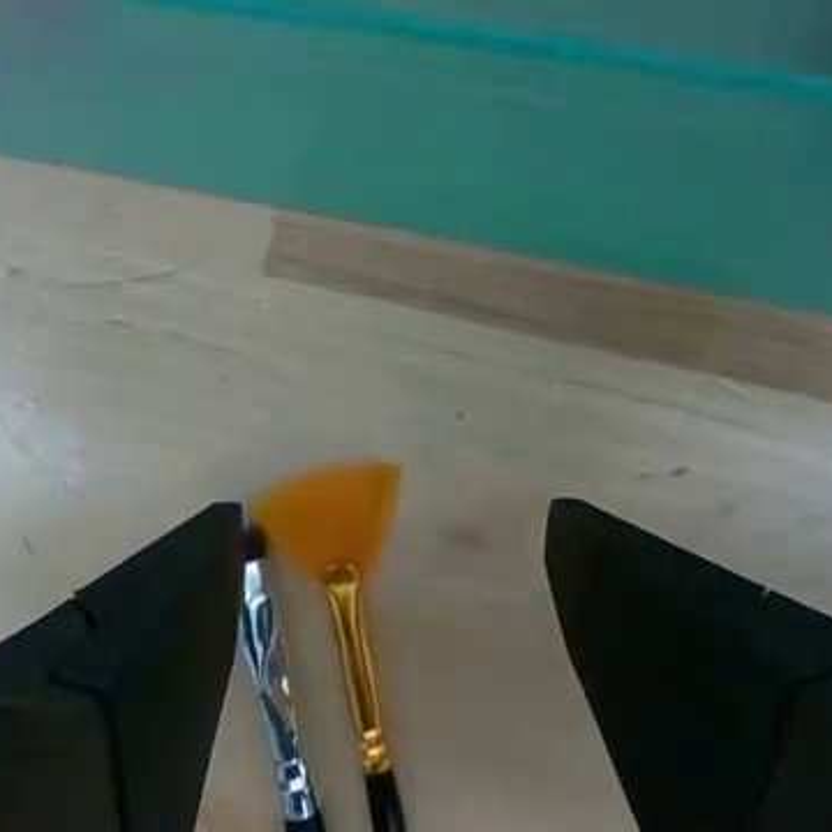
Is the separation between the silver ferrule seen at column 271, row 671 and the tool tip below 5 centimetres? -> yes
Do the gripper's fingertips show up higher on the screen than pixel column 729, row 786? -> yes
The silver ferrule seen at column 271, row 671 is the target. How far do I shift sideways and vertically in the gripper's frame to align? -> 2.2 centimetres left, 3.0 centimetres down
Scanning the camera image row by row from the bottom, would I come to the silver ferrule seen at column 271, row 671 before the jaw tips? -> yes
